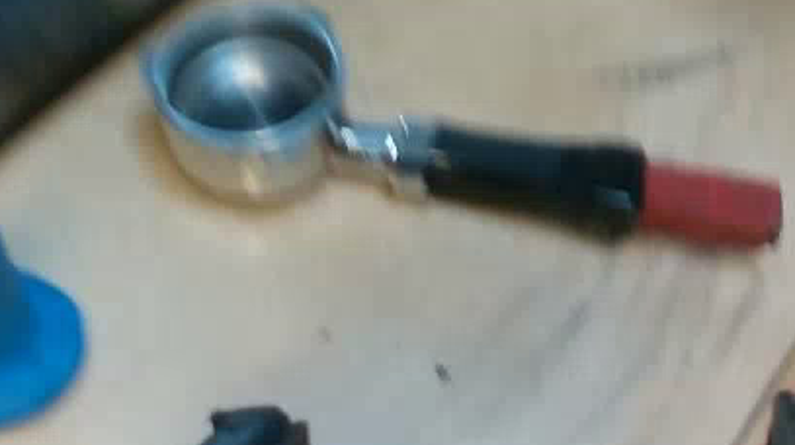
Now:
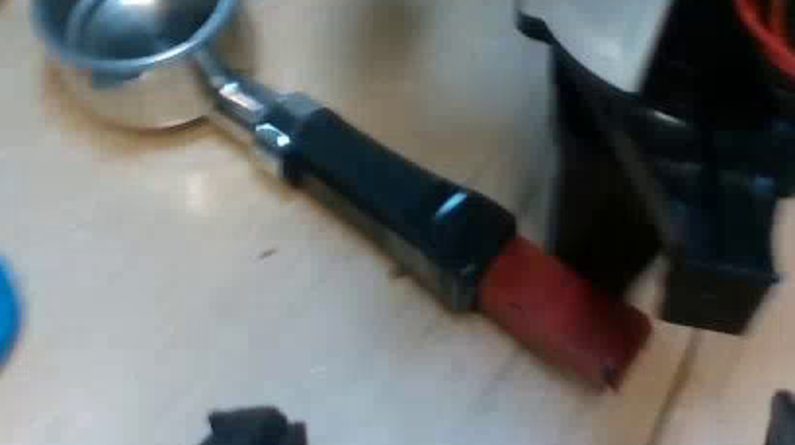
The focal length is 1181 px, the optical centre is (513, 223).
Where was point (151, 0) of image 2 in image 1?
[261, 84]
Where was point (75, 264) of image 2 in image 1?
[147, 316]
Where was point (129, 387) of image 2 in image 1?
[177, 441]
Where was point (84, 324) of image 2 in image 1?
[146, 374]
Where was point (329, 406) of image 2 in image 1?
out of view
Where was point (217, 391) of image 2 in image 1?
out of view
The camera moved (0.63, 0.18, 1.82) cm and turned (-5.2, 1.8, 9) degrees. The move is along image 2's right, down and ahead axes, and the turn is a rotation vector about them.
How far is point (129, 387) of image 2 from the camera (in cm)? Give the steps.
In image 1: (177, 441)
Lens distortion: small
Corrected for the turn = (177, 441) rotated by (5.2, -1.8, -9) degrees = (172, 386)
Shift in x = 172 - 129 = 43 px
Pixels from centre = 172 - 513 = -341 px
Depth = (focal length × move right - pixels from centre × move ahead) / shift = (1181 × 0.63 - (-341) × 1.82) / 43 = (744.03 - (-620.62)) / 43 = 1364.65 / 43 = 31.7 cm
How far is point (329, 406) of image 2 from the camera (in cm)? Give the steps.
In image 1: out of view, so can't triangulate
Depth ≈ 32.7 cm
